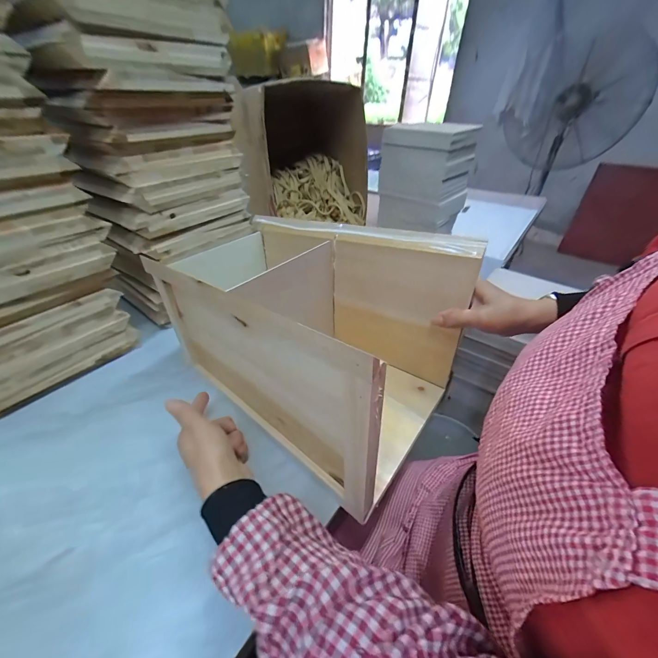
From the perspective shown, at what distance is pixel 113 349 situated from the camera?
20.49 inches

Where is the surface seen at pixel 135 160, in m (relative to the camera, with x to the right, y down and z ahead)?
(-0.281, -0.245, 0.441)

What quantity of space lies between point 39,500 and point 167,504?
147mm

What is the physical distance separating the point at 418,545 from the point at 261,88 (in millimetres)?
821

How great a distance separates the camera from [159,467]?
1.237 ft

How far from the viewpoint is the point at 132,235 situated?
0.497 meters

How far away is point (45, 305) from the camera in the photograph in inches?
16.74

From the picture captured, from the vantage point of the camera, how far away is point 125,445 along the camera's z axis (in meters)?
0.406

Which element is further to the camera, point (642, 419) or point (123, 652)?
point (123, 652)

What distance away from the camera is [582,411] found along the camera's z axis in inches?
6.02

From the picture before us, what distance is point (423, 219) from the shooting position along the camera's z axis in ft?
2.488

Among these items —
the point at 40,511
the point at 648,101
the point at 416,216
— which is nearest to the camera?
the point at 40,511

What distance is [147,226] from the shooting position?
47.8cm

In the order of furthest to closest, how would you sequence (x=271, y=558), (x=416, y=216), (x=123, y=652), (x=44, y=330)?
(x=416, y=216)
(x=44, y=330)
(x=123, y=652)
(x=271, y=558)

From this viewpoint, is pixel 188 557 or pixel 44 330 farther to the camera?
pixel 44 330

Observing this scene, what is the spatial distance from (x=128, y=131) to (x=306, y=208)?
1.589ft

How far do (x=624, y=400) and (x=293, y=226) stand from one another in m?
0.444

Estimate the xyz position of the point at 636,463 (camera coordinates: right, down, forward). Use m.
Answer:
(0.119, 0.052, 0.118)

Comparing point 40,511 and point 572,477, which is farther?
point 40,511

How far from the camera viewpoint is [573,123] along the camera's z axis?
4.778 ft

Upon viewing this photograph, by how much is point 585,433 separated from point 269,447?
345 millimetres

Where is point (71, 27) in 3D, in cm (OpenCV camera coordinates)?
(-27.6, -32.3, 32.5)
